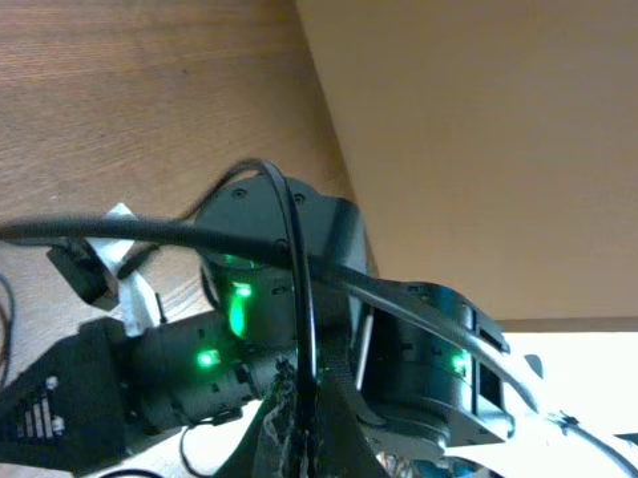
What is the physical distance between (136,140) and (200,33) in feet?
0.716

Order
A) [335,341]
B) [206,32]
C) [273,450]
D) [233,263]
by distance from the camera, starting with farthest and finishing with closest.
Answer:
[206,32] > [335,341] > [233,263] > [273,450]

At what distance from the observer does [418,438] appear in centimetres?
19.5

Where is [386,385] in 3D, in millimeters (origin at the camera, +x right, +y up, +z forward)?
(32, -69, 204)

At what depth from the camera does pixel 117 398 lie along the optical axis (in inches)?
7.88

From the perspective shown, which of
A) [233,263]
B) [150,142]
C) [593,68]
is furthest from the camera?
[593,68]

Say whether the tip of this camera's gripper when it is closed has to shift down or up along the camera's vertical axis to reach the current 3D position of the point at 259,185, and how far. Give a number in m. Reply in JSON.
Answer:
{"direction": "up", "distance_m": 0.058}

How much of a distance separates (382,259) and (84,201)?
2.380 feet

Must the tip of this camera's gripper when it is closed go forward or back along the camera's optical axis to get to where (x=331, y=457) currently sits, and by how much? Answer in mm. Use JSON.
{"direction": "back", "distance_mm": 35}

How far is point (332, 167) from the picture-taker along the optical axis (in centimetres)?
90.8

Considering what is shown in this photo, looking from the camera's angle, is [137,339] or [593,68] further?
[593,68]

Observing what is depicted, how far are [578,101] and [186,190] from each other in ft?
2.228

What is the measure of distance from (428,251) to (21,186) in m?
0.793

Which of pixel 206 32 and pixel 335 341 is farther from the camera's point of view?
pixel 206 32

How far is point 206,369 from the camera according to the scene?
21.8cm

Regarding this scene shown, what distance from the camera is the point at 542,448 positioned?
0.238 metres

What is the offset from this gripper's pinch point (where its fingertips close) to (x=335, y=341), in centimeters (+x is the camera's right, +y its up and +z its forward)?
(0.9, -1.2, 9.9)

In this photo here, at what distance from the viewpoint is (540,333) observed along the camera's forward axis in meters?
0.950

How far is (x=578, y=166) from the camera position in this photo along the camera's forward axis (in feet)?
2.590

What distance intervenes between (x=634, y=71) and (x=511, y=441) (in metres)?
0.738

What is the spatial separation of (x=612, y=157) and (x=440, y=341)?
2.439 ft

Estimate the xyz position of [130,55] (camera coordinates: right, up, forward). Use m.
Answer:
(-0.214, 0.209, 0.485)

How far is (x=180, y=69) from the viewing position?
554mm

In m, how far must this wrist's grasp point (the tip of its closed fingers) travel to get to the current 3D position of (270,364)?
0.131

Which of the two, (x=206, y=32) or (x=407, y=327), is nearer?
(x=407, y=327)

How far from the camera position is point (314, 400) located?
3.03 inches

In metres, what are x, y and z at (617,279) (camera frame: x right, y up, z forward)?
(0.583, -0.079, 0.841)
